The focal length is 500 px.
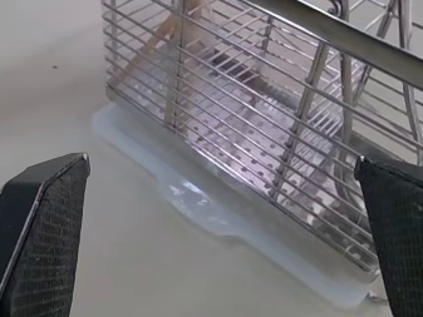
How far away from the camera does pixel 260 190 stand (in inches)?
11.14

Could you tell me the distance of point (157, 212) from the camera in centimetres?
27.9

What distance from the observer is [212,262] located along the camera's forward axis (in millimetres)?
264

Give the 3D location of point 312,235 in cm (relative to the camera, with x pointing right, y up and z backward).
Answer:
(5.3, -4.1, -27.5)

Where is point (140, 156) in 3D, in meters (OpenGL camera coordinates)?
(-0.044, 0.002, -0.301)

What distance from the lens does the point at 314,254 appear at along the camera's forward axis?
0.27 metres

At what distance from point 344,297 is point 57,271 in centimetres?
21.0

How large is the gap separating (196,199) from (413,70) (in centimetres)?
14.3

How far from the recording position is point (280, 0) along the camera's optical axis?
0.19 m

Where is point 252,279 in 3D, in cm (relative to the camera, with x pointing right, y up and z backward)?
(2.0, -6.2, -26.0)

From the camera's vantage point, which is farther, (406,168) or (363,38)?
(363,38)

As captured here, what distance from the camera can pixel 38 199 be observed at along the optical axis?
71mm

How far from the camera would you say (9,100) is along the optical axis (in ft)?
1.06

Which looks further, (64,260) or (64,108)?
(64,108)

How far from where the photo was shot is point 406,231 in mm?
87

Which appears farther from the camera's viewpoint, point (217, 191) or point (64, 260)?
point (217, 191)

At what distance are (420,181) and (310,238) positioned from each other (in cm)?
19.5

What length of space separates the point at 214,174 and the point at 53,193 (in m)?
0.22

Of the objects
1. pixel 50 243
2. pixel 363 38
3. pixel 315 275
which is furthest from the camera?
pixel 315 275

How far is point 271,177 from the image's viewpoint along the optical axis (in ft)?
0.95

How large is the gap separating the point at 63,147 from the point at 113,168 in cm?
3.7

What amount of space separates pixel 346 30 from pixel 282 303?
0.14 meters

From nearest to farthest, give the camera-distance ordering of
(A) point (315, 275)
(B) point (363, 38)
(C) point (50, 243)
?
(C) point (50, 243)
(B) point (363, 38)
(A) point (315, 275)
